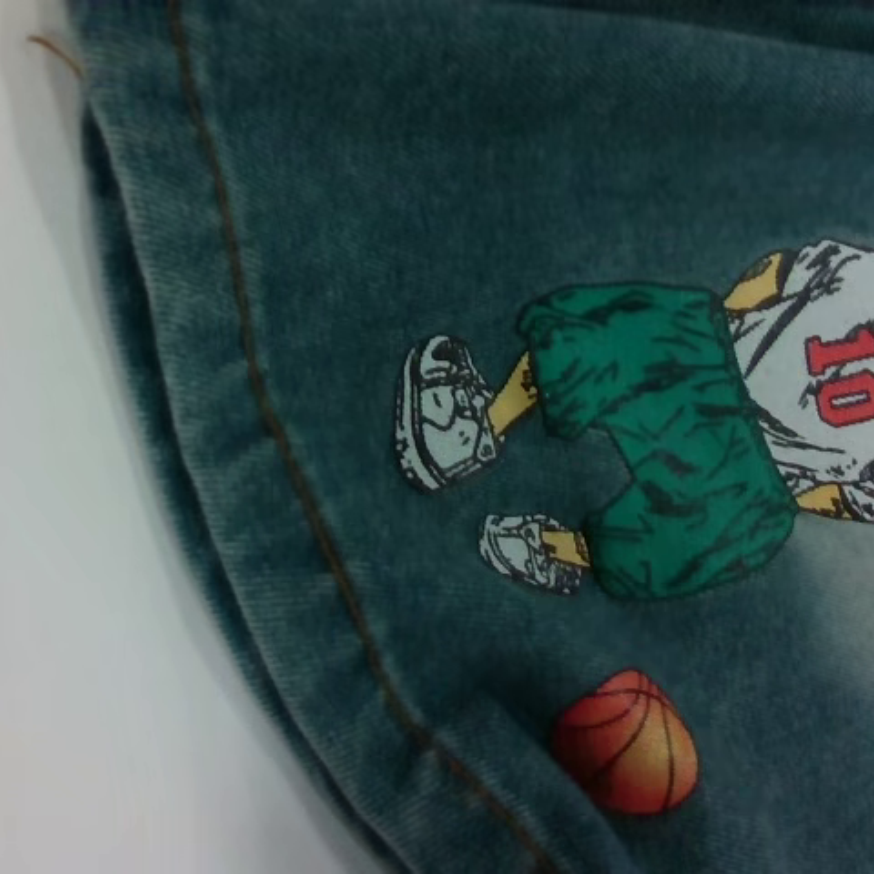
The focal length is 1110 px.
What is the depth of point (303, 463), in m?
0.17
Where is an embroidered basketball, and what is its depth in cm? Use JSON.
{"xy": [627, 740], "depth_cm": 19.1}
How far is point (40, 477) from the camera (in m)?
0.16
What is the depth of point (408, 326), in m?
0.19
